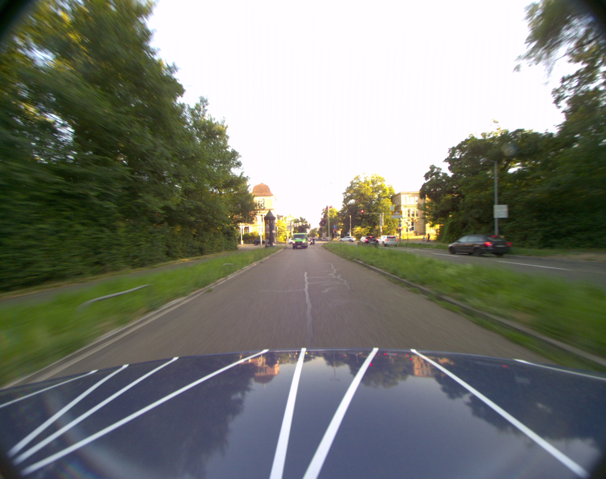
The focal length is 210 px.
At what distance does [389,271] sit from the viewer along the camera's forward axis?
8.41 meters

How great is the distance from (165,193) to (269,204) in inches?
2214

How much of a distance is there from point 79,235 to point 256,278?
647cm

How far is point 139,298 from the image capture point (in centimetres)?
479

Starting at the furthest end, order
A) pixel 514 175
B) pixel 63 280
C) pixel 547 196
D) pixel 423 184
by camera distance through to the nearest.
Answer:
pixel 423 184 → pixel 514 175 → pixel 547 196 → pixel 63 280

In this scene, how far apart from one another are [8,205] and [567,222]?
94.7 feet

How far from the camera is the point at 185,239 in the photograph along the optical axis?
51.3ft

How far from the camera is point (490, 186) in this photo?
65.3 ft

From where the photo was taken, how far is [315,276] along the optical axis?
910cm

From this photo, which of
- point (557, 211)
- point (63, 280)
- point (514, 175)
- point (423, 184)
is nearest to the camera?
point (63, 280)

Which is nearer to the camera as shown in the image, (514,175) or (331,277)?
(331,277)

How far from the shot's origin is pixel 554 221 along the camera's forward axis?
642 inches

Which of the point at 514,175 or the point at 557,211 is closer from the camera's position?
the point at 557,211

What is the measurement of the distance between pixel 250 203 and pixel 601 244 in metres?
28.5

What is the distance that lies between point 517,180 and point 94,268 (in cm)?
3035

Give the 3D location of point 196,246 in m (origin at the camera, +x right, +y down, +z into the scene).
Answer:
(-8.84, 0.40, 17.49)

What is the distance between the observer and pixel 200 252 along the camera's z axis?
1779cm

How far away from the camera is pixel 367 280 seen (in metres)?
8.04

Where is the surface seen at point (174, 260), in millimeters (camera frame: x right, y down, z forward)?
(-8821, 1293, 14471)

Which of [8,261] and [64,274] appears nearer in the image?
[8,261]

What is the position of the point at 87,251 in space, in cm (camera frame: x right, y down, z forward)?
(-833, 37, 818)

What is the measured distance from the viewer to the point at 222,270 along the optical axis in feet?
29.4

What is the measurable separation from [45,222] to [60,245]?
95 centimetres
